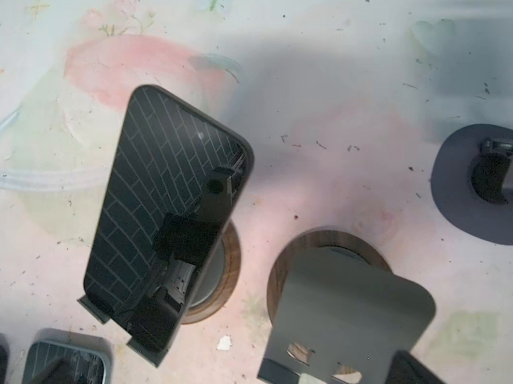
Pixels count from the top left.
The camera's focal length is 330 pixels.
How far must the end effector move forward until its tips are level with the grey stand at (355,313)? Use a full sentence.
Along where the gripper points, the separation between its tips and the grey stand at (355,313) is 0.061 m.

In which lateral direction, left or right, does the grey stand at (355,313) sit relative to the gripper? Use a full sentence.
To bring the tool in line with the grey stand at (355,313), nudge it right.

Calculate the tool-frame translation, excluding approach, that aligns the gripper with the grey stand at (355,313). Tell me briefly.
Shift 0.068 m to the right and 0.044 m down.

